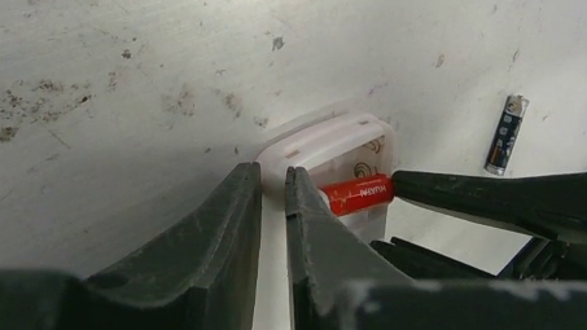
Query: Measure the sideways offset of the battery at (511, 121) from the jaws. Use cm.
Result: 11.7 centimetres to the right
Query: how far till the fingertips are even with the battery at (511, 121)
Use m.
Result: approximately 0.100 metres
